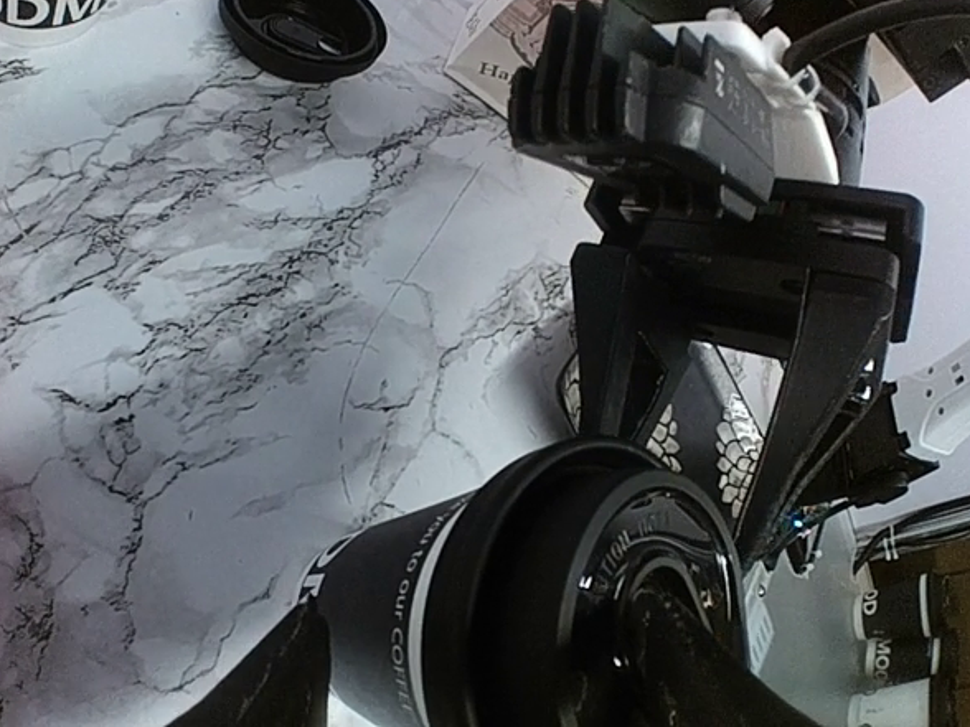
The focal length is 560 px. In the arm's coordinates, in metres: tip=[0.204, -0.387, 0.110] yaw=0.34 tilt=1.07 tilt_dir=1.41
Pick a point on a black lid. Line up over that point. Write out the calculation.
Black lid: pixel (299, 22)
Going straight down, the gripper lands at: (485, 632)
Gap right in the picture ≈ -0.042 m
Gap up in the picture ≈ 0.272 m
Picture right, in the arm's axes = (cos(yaw), sin(yaw)) = (cos(0.34), sin(0.34)) = (0.943, 0.333)
Picture up, in the arm's axes = (-sin(yaw), cos(yaw)) = (-0.333, 0.943)
Move = gap right × picture right + gap up × picture up = -0.042 × (0.943, 0.333) + 0.272 × (-0.333, 0.943) = (-0.130, 0.243) m
New position = tip + move = (0.204, -0.387) + (-0.130, 0.243) = (0.074, -0.144) m
Length of the move = √((-0.130)² + 0.243²) = 0.276 m
Lined up before the move (within 0.02 m)? 0.276 ≥ 0.02, so no
